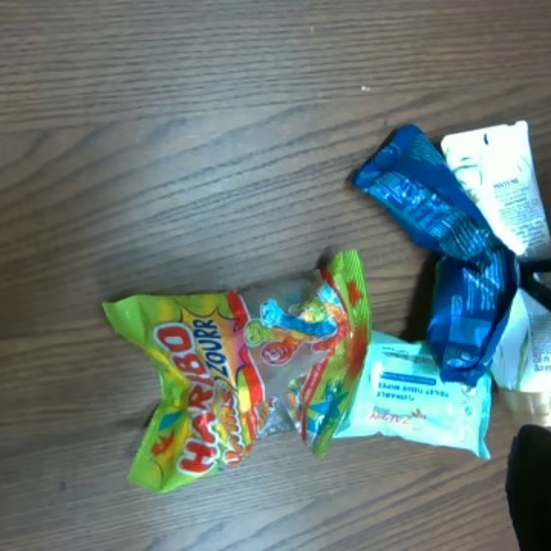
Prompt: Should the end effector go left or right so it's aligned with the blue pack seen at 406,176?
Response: I'd say right.

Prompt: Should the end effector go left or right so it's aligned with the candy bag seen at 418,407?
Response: I'd say right.

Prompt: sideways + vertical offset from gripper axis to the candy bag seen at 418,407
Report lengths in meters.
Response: The gripper should go 0.124 m right and 0.158 m down.

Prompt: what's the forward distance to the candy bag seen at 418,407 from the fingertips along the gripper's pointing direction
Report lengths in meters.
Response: Something like 0.195 m.

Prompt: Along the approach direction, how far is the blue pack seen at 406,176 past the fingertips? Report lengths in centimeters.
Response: The blue pack seen at 406,176: 24.7 cm.

